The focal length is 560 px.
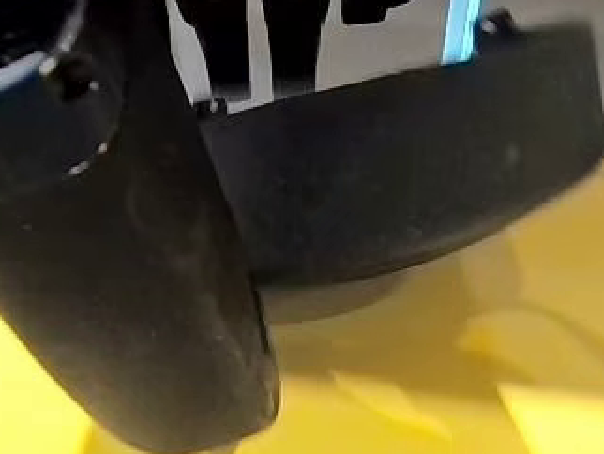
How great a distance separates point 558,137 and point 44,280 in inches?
3.09

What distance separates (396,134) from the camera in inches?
3.36

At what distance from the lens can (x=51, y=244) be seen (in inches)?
2.22

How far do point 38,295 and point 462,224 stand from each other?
0.060 metres

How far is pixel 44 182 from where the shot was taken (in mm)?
52

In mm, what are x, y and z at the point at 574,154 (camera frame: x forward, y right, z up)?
(96, 43, 12)

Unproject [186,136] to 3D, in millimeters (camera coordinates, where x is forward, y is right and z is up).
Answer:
(64, -13, 11)

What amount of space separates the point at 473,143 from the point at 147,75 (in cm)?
5.1

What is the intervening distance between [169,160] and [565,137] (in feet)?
0.215

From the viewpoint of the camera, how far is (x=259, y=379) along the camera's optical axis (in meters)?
0.083

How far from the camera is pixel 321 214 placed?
8.4 centimetres

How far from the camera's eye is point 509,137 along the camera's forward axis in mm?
89

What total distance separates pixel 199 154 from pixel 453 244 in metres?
0.044

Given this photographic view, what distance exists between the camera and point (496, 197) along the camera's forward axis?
0.088 metres

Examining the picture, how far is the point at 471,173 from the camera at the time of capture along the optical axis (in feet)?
0.284

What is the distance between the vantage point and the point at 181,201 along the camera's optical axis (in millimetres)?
63

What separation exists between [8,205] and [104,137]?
0.038ft

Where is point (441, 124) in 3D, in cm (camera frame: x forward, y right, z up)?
(8.6, 2.0, 1.5)
